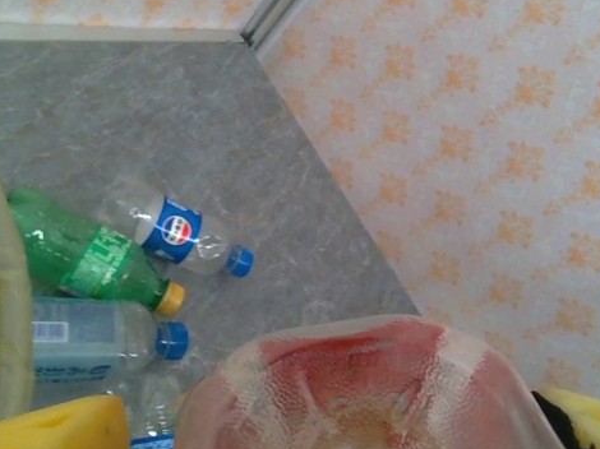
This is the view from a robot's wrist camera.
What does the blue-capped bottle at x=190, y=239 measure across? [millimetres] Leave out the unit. 52
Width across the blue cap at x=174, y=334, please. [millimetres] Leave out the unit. 27
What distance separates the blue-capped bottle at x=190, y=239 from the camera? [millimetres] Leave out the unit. 466
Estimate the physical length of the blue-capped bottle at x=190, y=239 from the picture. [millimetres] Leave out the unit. 155
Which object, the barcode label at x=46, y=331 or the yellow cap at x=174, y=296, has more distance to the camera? yellow cap
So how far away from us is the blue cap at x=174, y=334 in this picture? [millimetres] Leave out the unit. 424
